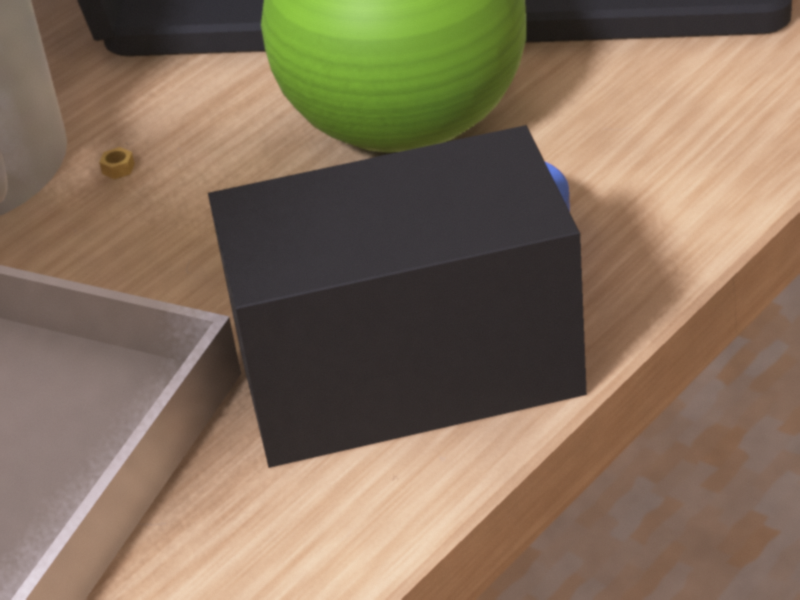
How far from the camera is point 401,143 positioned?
0.56 m

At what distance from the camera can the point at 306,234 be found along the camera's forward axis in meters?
0.47

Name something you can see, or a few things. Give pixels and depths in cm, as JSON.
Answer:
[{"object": "block", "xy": [403, 293], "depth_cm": 45.8}]

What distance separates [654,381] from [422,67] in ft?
0.38

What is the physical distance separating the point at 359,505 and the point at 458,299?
60 mm

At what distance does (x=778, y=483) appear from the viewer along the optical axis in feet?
5.17

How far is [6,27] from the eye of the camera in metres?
0.56

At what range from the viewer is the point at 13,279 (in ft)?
1.72

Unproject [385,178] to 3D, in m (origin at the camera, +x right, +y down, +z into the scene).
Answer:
(-0.004, -0.032, 0.483)

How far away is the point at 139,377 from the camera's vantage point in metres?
0.51

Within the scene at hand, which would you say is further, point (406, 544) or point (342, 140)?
point (342, 140)

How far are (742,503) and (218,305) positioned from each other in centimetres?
109.2

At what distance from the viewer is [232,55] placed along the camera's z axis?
64.0 centimetres

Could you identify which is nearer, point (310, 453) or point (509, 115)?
point (310, 453)

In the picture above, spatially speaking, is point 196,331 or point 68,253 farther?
point 68,253

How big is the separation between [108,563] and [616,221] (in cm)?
18.7

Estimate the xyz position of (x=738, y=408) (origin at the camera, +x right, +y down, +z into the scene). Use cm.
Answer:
(30.4, 9.7, 164.7)

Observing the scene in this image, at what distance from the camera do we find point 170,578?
461 millimetres
